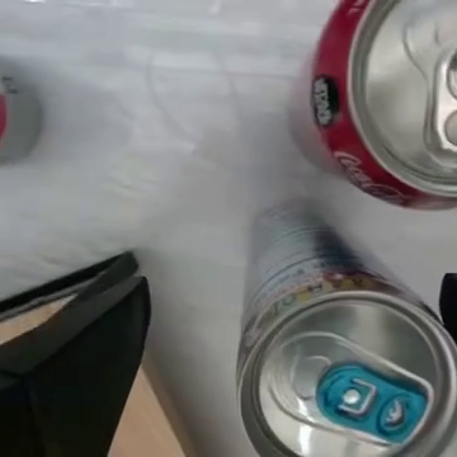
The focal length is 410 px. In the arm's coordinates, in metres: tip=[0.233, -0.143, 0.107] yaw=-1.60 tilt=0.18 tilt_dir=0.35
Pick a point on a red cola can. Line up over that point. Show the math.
Red cola can: at (441, 94)
Spot straight below the gripper: (299, 299)
Error right in the picture ~ 0.030 m
Error up in the picture ~ 0.051 m
Picture right, in the arm's axes = (cos(yaw), sin(yaw)) = (cos(-1.60), sin(-1.60)) = (-0.029, -1.000)
Picture up, in the arm's axes = (-sin(yaw), cos(yaw)) = (1.000, -0.029)
Move = error right * picture right + error up * picture up = 0.030 * (-0.029, -1.000) + 0.051 * (1.000, -0.029) = (0.050, -0.031) m
New position = tip + move = (0.233, -0.143) + (0.050, -0.031) = (0.283, -0.174) m
Length of the move = sqrt(0.050**2 + (-0.031)**2) = 0.059 m
Already lined up (within 0.02 m)? 0.059 >= 0.02, so no
